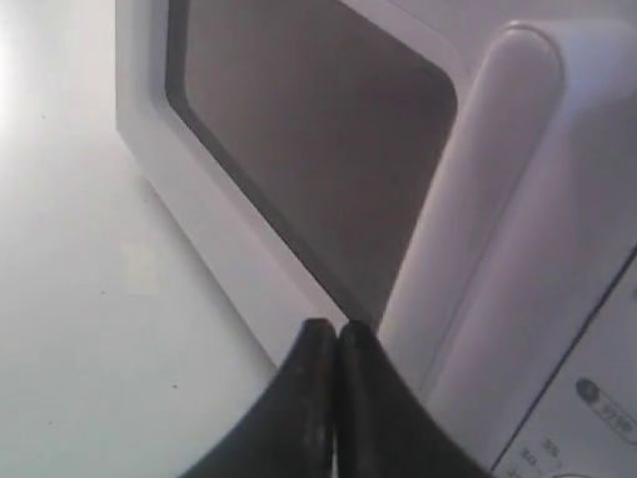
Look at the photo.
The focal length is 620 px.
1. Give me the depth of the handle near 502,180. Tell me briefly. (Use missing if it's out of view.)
That's 13cm.
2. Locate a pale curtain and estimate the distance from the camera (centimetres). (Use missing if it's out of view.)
missing
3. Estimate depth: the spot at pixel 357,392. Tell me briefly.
It's about 9cm away.
